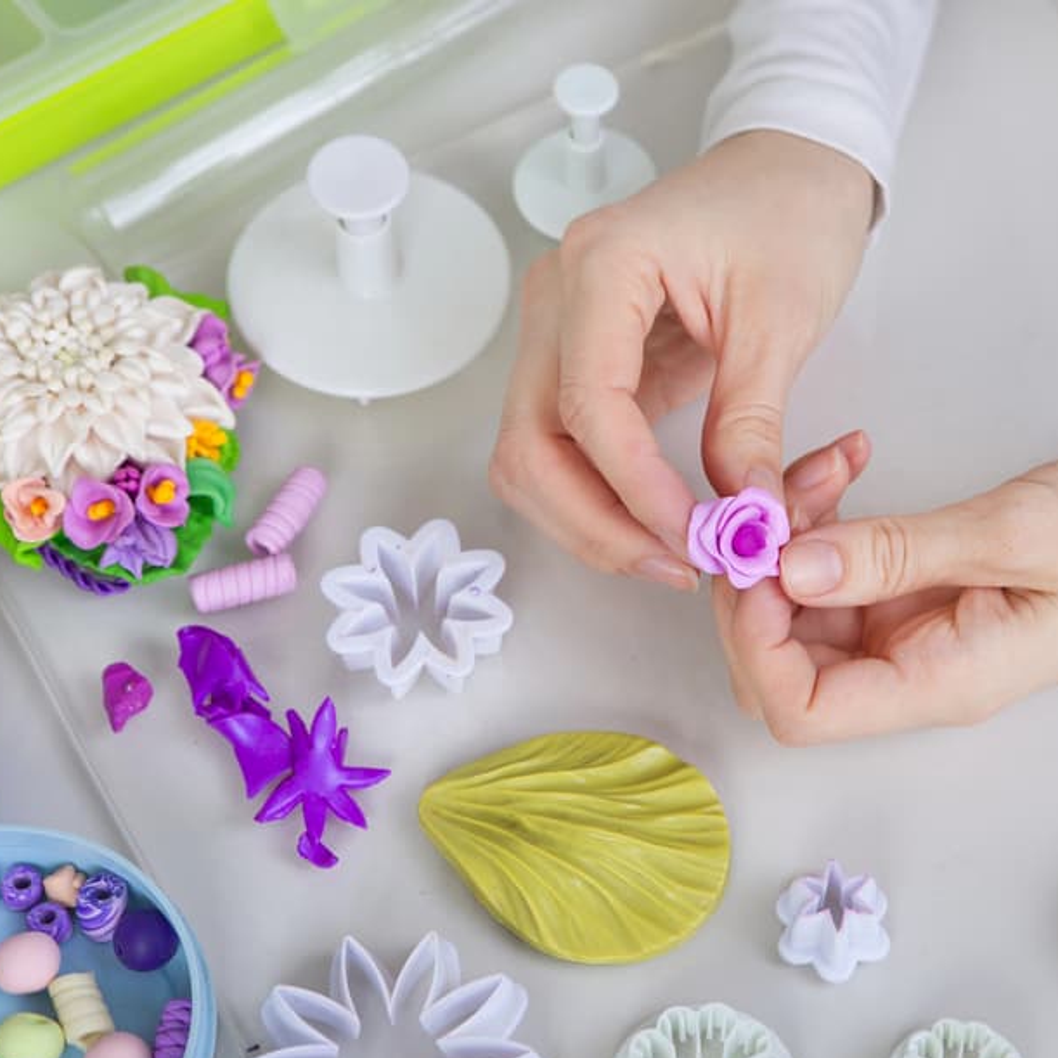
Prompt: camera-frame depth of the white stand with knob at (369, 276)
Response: The white stand with knob at (369, 276) sits about 811 millimetres away.

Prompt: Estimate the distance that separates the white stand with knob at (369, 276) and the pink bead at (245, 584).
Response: 109 millimetres

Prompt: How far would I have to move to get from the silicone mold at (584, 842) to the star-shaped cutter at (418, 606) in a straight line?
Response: My estimate is 93 millimetres.

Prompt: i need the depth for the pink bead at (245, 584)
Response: It's 772 millimetres away.

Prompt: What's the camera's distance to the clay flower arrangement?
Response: Estimated at 751 millimetres.

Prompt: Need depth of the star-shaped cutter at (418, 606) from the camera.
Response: It's about 780 millimetres away.

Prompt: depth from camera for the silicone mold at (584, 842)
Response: About 742 millimetres from the camera.

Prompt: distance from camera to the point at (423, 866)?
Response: That's 747 millimetres.

